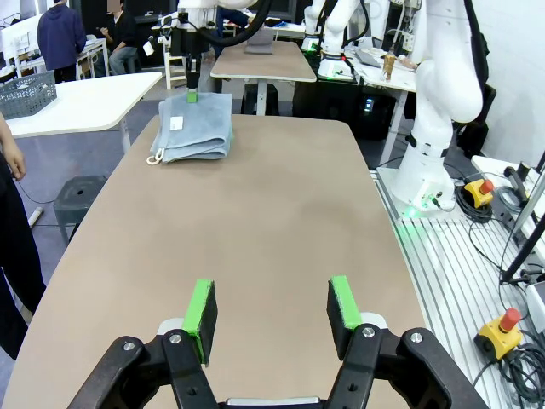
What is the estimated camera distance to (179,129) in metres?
0.71

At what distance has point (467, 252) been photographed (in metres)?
0.71

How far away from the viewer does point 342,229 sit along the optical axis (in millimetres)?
552

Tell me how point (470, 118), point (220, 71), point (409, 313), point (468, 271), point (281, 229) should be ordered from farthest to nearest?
1. point (220, 71)
2. point (468, 271)
3. point (470, 118)
4. point (281, 229)
5. point (409, 313)

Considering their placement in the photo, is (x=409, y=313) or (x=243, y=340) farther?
(x=409, y=313)

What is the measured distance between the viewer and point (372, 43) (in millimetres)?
2606

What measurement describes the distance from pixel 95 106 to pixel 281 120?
701 millimetres

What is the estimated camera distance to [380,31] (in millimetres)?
2464

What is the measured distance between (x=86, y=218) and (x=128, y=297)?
8.87 inches

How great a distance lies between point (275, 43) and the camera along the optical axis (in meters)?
2.37

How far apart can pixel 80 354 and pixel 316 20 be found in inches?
95.15

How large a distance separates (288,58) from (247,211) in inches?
69.24

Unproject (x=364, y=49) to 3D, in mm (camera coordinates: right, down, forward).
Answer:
(858, -1468, 2472)

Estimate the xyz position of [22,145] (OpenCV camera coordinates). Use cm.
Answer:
(-265.5, -70.3, 250.4)

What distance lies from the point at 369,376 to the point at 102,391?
7.9cm

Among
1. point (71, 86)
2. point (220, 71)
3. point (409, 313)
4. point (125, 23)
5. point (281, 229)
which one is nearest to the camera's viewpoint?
point (409, 313)

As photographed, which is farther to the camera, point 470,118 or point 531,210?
point 531,210

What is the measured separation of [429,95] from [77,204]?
1.45m

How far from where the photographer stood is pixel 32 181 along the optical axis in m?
2.05

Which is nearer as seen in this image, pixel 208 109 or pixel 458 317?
pixel 458 317

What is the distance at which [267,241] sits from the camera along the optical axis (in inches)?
20.45

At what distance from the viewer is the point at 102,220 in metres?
0.54

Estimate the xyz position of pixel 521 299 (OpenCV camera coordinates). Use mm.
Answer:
(649, 229, 583)
